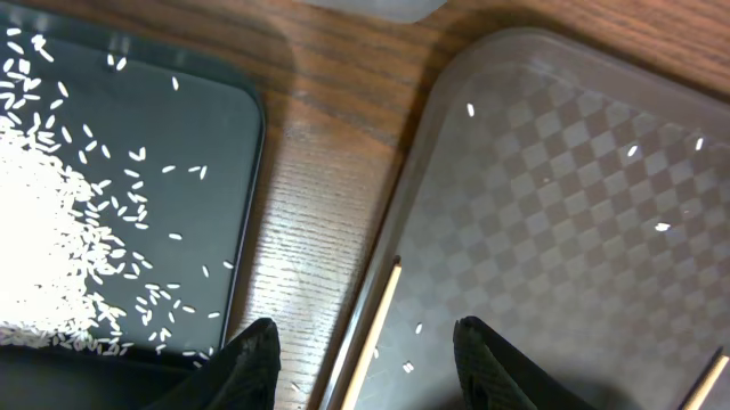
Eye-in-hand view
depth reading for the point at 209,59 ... 17.7 cm
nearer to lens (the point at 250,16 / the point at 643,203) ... The point at 250,16
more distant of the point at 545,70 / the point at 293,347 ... The point at 293,347
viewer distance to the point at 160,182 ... 18.9 cm
